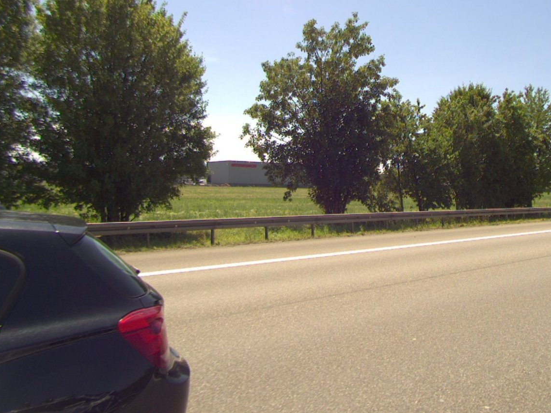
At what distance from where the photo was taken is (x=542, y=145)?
33.1 m

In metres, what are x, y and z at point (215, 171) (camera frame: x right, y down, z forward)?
(-2.37, -1.37, 19.49)

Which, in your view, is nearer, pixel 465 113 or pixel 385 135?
pixel 385 135

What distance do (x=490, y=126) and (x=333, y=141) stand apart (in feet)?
46.7

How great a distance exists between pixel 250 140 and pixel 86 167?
946cm

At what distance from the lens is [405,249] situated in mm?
12499

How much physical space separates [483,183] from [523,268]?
76.7 ft

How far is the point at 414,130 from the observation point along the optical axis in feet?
94.5

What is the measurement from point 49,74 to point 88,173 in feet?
10.4

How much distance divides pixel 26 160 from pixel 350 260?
12784 mm

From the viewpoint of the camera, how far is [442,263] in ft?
32.0

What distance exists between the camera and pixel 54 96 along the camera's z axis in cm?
1905

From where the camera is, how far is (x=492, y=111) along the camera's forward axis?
3303 cm

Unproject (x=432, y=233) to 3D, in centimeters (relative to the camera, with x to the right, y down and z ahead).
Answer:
(568, 93, 1692)

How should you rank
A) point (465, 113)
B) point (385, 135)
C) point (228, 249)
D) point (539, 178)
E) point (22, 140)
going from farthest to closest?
1. point (539, 178)
2. point (465, 113)
3. point (385, 135)
4. point (22, 140)
5. point (228, 249)

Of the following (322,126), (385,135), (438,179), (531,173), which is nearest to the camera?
(322,126)

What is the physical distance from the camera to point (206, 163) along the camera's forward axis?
21271 millimetres

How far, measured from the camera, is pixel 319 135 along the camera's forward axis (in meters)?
22.9

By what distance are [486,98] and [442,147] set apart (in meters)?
8.10

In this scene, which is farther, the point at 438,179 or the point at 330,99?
the point at 438,179

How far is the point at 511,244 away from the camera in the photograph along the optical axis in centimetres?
1313

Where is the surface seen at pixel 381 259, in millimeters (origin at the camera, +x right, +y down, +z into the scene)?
(2326, 1121, 10446)

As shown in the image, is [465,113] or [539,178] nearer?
[465,113]
